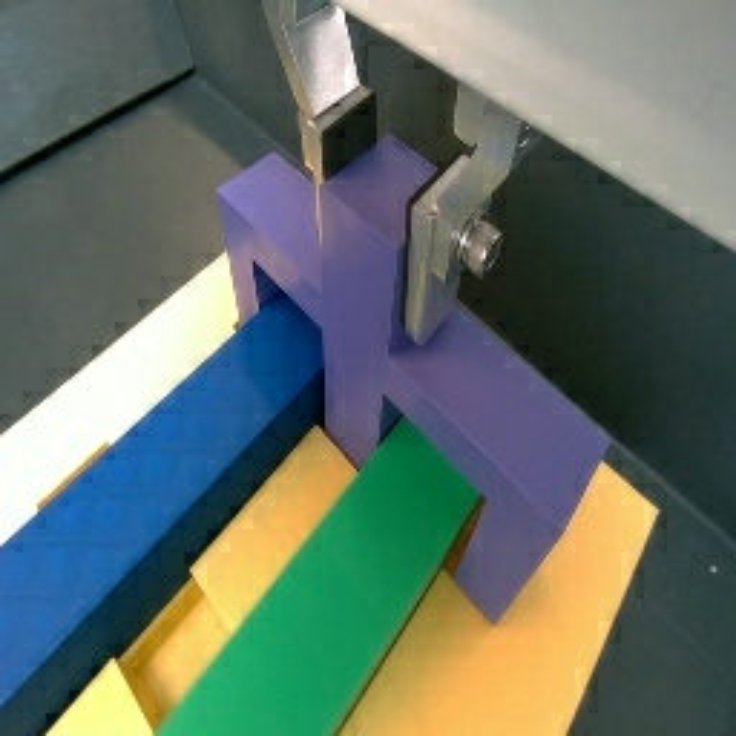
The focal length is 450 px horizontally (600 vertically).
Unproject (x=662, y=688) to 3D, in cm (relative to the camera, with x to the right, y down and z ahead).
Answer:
(14.5, 11.5, 21.2)

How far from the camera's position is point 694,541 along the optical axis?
0.803 feet

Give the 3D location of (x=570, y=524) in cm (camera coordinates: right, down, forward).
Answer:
(9.0, 5.1, 19.1)

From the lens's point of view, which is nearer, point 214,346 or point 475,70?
point 475,70

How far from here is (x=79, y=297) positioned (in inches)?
12.03

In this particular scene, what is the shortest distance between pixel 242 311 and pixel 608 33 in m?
0.185

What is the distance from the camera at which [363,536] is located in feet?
0.513

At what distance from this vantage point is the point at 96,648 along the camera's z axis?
15.3 cm

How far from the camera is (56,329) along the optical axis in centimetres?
29.3

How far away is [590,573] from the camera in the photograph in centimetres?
18.2

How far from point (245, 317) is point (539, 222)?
0.571 ft

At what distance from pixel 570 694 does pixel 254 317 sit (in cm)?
16.7

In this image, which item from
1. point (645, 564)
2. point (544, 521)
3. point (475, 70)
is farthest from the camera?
point (645, 564)

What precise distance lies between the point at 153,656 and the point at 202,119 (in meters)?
0.344

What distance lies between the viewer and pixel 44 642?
0.137 m

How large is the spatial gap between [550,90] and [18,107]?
1.444 feet

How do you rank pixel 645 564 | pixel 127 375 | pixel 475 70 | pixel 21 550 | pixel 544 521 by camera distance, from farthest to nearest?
1. pixel 645 564
2. pixel 127 375
3. pixel 21 550
4. pixel 544 521
5. pixel 475 70

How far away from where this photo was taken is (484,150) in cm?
10.9

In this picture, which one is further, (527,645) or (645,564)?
(645,564)

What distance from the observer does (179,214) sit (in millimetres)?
346

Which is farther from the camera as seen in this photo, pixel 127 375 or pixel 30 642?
pixel 127 375

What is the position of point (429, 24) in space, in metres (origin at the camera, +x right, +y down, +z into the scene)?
(0.012, -0.045, 0.078)

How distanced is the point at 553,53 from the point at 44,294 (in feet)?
1.124
